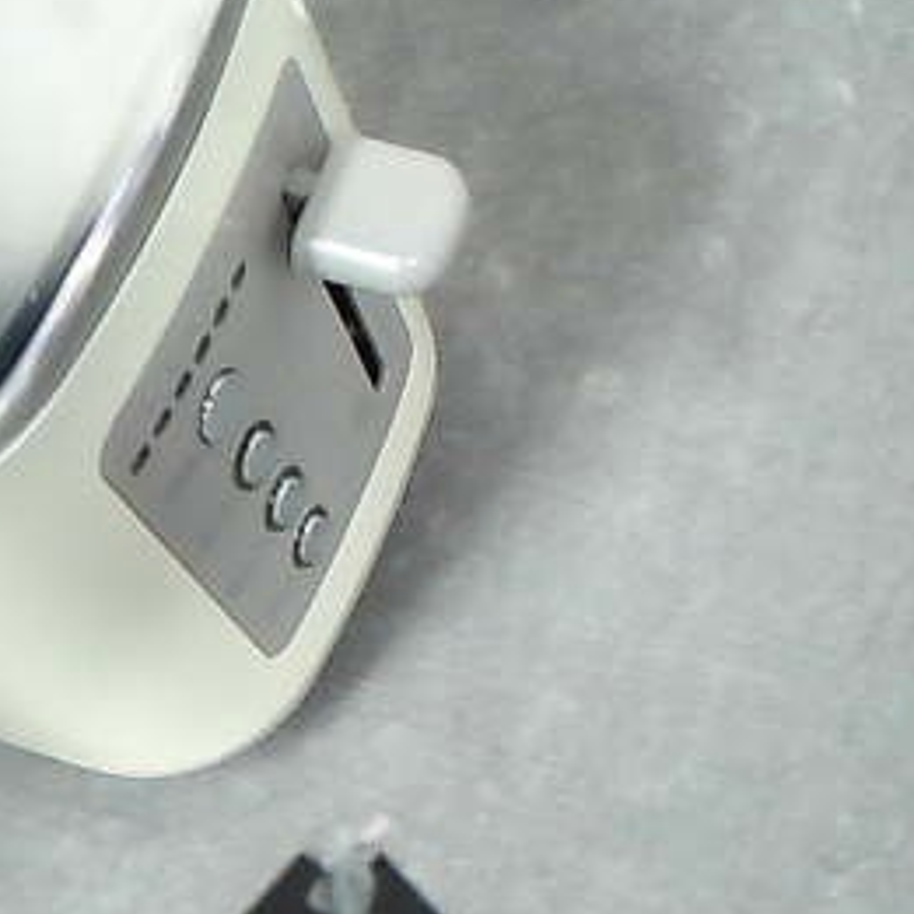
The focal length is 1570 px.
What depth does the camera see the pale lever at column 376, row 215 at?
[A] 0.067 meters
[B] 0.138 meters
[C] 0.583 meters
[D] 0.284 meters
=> D
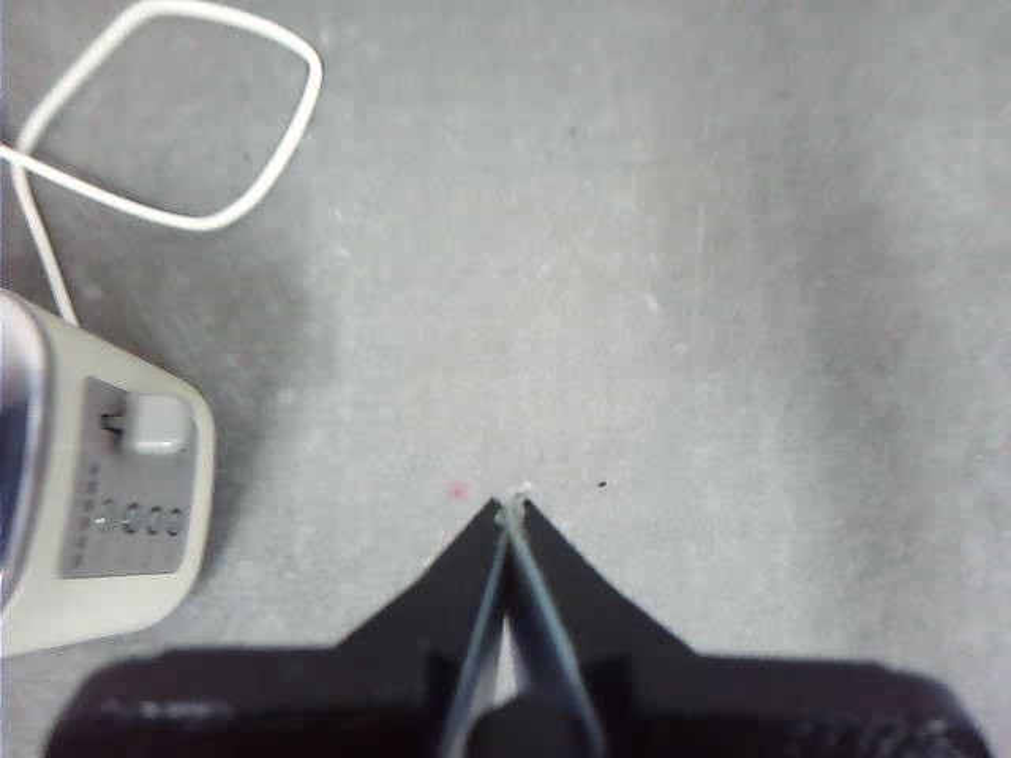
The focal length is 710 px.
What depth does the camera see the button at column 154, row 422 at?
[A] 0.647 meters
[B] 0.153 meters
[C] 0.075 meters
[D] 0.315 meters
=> D
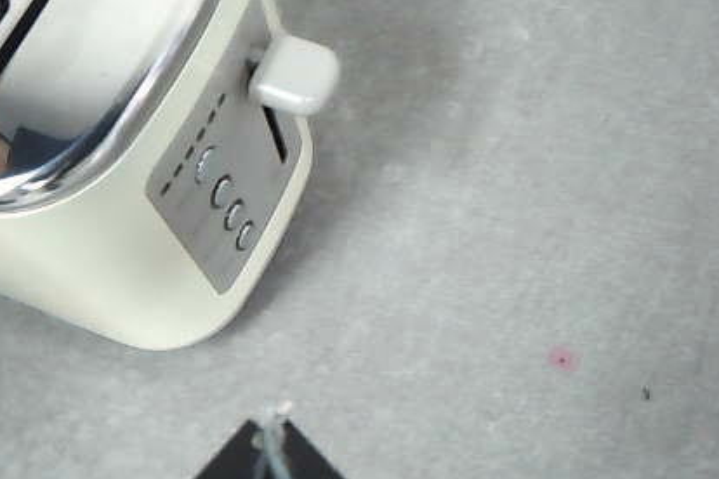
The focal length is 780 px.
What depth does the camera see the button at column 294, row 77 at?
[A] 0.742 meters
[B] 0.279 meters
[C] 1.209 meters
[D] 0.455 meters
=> B
